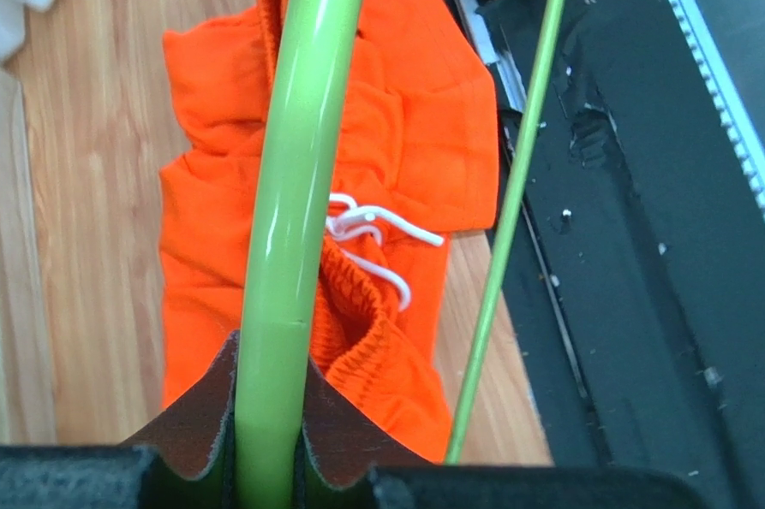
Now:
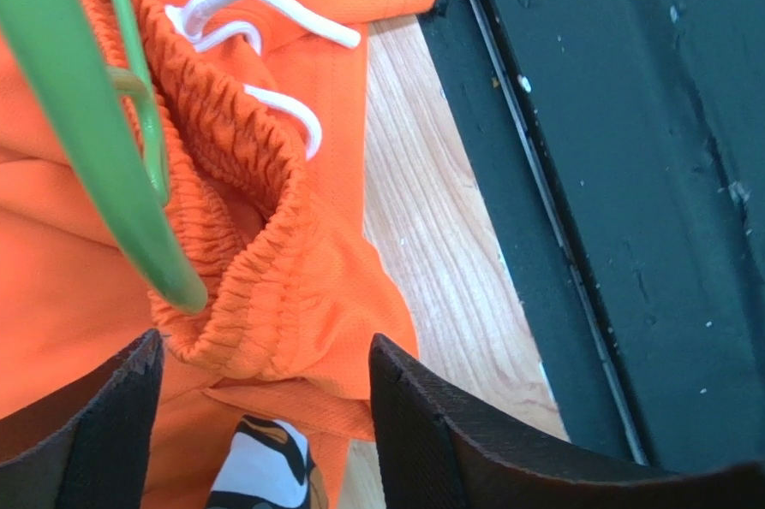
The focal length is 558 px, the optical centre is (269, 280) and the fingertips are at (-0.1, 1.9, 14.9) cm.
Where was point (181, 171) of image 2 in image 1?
[319, 306]
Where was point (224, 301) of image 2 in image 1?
[329, 380]
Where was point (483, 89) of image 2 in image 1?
[532, 280]
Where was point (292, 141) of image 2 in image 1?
[385, 298]
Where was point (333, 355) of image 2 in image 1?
[394, 431]
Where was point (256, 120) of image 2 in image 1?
[362, 285]
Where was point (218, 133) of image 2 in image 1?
[343, 288]
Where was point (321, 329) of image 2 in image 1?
[388, 413]
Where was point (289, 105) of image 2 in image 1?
[391, 276]
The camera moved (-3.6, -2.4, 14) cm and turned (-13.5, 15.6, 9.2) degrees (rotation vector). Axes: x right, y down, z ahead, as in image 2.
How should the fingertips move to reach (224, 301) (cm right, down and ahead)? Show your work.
Same point in image 1: (329, 380)
Lens distortion: small
With the camera's turn undone = (329, 380) rotated by (13.5, -15.6, -9.2) degrees = (181, 249)
Disparity in y = 249 - 301 = -52 px
Pixels from centre = 249 - 280 = -31 px
Depth = (focal length · move down - pixels from centre · move ahead) / disparity = (558 · (-2.4) - (-31) · 14) / (-52) = (-1339.2 - (-434)) / (-52) = -905.2 / (-52) = 17.4 cm
Right of the camera = (x - centre x) · depth / focal length = (224 - 269) · 17.4 / 558 = -1.4 cm
Down from the camera = (y - centre y) · depth / focal length = (301 - 280) · 17.4 / 558 = 0.7 cm
Offset = (right, down, depth) - fingertips = (-1.4, 0.7, 17.4) - (-0.1, 1.9, 14.9) = (-1.3, -1.2, 2.5) cm
Between the fingers? no
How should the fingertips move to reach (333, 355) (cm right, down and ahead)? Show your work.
Same point in image 1: (394, 431)
Lens distortion: small
With the camera's turn undone = (394, 431) rotated by (13.5, -15.6, -9.2) degrees = (249, 285)
Disparity in x = 249 - 333 = -84 px
Pixels from centre = 249 - 269 = -20 px
Depth = (focal length · move right - pixels from centre · move ahead) / disparity = (558 · (-3.6) - (-20) · 14) / (-84) = (-2008.8 - (-280)) / (-84) = -1728.8 / (-84) = 20.6 cm
Right of the camera = (x - centre x) · depth / focal length = (333 - 269) · 20.6 / 558 = 2.4 cm
Down from the camera = (y - centre y) · depth / focal length = (355 - 280) · 20.6 / 558 = 2.8 cm
Offset = (right, down, depth) - fingertips = (2.4, 2.8, 20.6) - (-0.1, 1.9, 14.9) = (2.5, 0.9, 5.7) cm
Between the fingers? no
